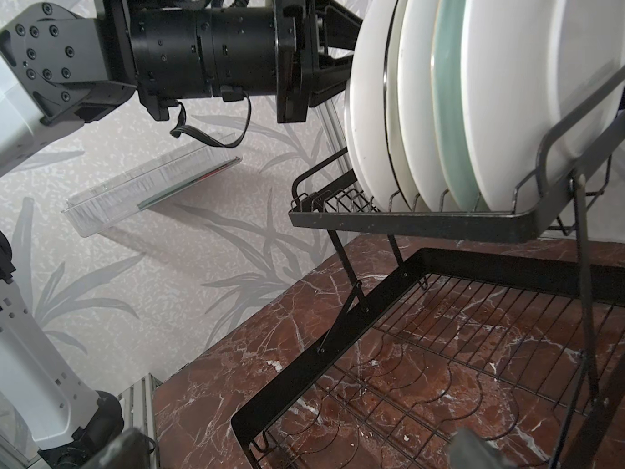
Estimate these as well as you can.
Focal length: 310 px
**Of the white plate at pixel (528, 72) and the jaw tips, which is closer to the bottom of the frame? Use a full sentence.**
The jaw tips are closer to the bottom edge than the white plate at pixel (528, 72).

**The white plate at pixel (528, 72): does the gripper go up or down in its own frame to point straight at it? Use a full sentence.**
To aim directly at the white plate at pixel (528, 72), the end effector must shift, in its own frame, up.

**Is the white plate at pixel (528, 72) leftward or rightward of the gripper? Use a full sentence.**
Measured against the claw, the white plate at pixel (528, 72) lies right.

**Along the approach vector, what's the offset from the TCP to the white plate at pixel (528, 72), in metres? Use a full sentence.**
Only counting the approach direction, the white plate at pixel (528, 72) is forward of the fingertip plane by 0.125 metres.

